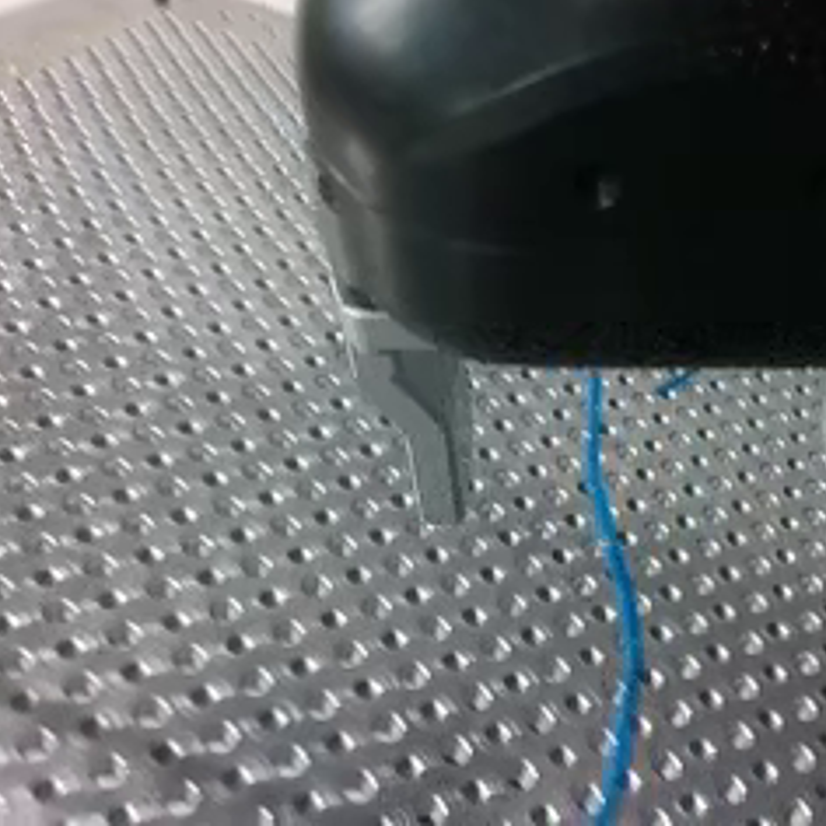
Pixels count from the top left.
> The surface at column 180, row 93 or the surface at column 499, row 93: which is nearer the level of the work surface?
The surface at column 180, row 93.
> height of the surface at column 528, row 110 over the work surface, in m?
Around 0.231 metres.
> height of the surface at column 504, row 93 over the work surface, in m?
Around 0.232 metres.
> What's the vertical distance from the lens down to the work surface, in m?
Around 0.260 metres.
